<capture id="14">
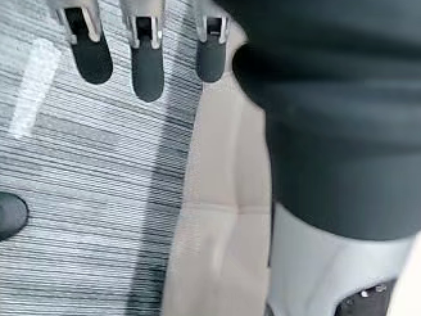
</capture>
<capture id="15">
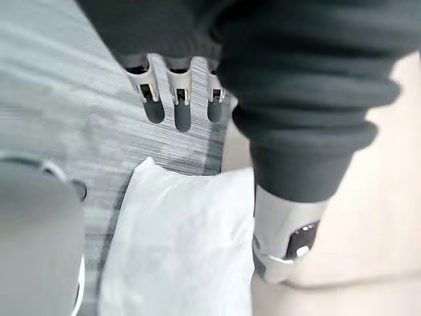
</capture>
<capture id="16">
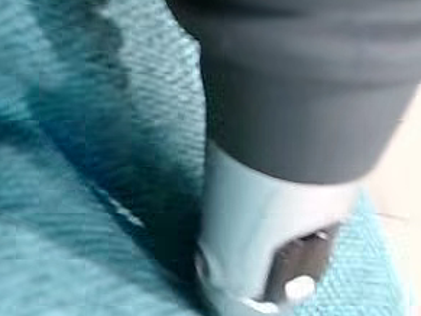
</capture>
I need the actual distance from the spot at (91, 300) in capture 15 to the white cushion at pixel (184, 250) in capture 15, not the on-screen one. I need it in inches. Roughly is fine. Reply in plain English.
Estimated: 13 in.
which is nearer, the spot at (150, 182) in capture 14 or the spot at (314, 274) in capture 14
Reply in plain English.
Going with the spot at (314, 274) in capture 14.
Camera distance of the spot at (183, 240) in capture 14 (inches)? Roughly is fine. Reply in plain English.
Roughly 24 in.
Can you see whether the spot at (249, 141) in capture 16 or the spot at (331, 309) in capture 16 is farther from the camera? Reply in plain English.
The more distant is the spot at (331, 309) in capture 16.
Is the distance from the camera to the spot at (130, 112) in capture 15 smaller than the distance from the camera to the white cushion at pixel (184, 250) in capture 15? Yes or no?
No.
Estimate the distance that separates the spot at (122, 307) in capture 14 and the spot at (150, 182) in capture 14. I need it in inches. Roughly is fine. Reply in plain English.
Straight line: 8 in.
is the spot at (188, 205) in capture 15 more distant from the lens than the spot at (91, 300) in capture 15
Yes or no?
No.
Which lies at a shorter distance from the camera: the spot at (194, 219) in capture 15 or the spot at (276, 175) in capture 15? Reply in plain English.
I'd say the spot at (276, 175) in capture 15.
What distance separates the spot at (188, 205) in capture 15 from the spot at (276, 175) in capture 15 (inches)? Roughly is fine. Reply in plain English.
~14 in
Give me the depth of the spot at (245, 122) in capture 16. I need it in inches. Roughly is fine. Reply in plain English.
3 in.
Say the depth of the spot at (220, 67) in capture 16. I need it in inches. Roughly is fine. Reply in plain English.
Roughly 3 in.
